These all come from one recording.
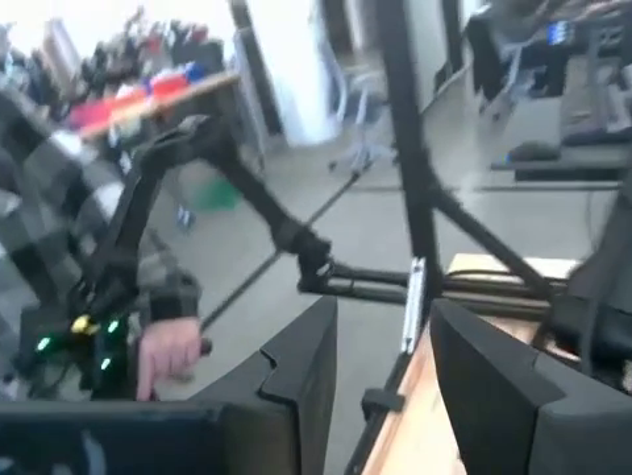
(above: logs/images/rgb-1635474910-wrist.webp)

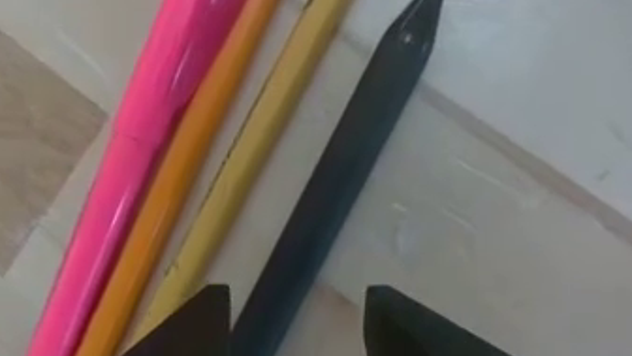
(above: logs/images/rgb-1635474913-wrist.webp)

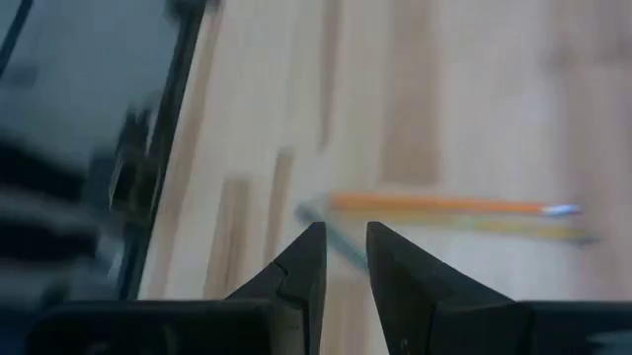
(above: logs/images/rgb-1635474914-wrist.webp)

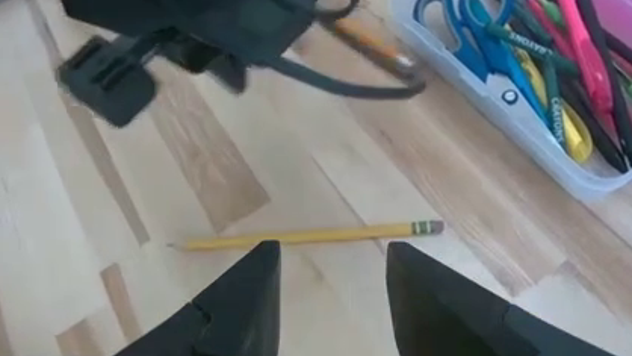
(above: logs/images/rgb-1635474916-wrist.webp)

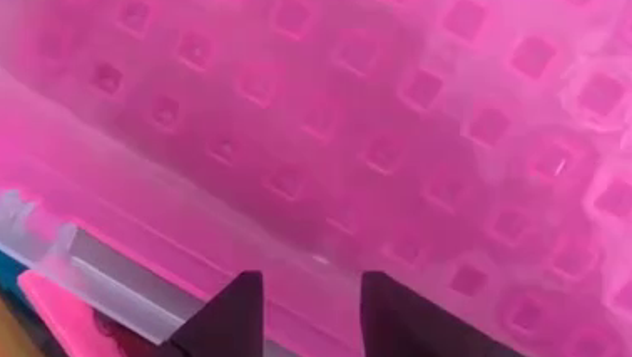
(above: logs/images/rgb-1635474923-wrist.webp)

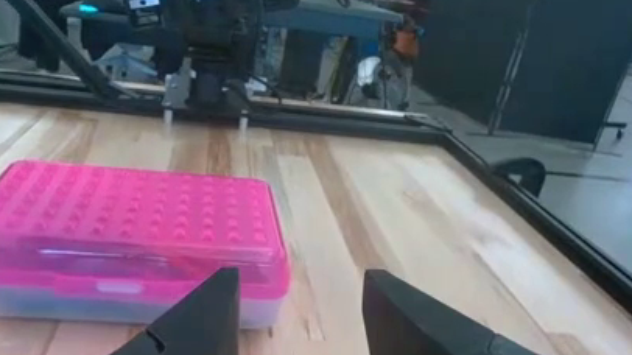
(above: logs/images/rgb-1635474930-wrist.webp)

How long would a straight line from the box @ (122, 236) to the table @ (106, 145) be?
0.3 meters.

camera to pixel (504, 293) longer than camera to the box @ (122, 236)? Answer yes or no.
Yes.

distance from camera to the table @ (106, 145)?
0.6 meters.

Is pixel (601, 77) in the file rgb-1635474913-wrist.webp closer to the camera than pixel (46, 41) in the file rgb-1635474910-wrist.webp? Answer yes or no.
Yes.

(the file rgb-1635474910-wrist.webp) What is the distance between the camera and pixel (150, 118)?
3.8 meters.

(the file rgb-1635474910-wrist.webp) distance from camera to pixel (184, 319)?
0.6 meters.

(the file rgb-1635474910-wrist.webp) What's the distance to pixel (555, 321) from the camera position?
0.3 meters.

